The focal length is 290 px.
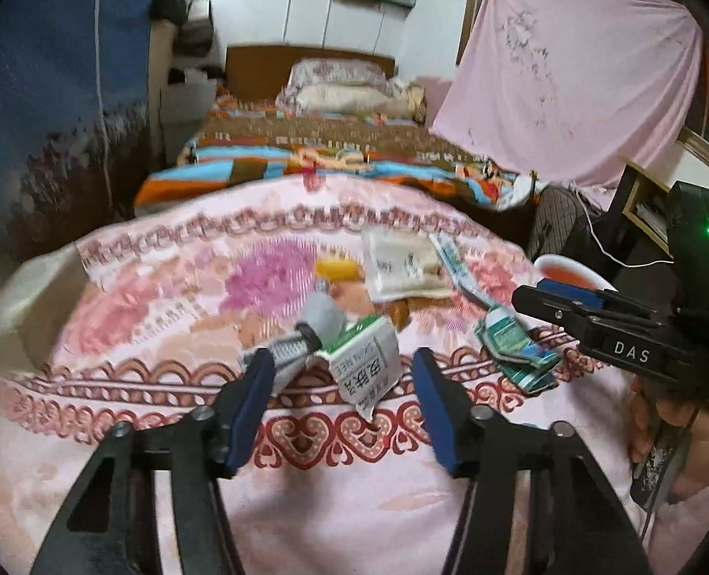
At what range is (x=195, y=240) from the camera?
21.6 centimetres

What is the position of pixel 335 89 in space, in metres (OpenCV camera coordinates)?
(-0.110, -1.337, 1.655)

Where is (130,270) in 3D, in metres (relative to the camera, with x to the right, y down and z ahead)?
(-0.187, -0.014, 0.194)

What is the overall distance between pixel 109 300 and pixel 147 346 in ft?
0.265

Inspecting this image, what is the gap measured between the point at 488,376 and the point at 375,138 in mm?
1275

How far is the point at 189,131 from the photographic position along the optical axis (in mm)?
1591

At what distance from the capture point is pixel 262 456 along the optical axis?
0.110 metres

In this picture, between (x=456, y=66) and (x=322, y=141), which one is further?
(x=456, y=66)

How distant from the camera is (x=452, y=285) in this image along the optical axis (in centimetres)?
22.8

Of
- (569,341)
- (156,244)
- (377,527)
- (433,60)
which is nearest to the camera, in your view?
(377,527)

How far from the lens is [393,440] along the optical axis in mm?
128

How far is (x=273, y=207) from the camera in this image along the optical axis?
0.258 metres

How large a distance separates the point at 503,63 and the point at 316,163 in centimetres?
131.9

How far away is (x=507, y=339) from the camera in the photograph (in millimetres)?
163

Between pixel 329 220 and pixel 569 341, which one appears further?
pixel 329 220

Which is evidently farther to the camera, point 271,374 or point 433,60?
point 433,60

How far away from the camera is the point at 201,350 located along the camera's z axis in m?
0.138

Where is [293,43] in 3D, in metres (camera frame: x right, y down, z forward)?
(-0.467, -2.001, 1.750)

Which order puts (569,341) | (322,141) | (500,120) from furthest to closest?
(500,120) > (322,141) > (569,341)

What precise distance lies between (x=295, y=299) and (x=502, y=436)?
0.145 m

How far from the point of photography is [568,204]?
2.337ft

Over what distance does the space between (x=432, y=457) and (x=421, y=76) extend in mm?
2485

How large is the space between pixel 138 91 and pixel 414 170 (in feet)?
4.782
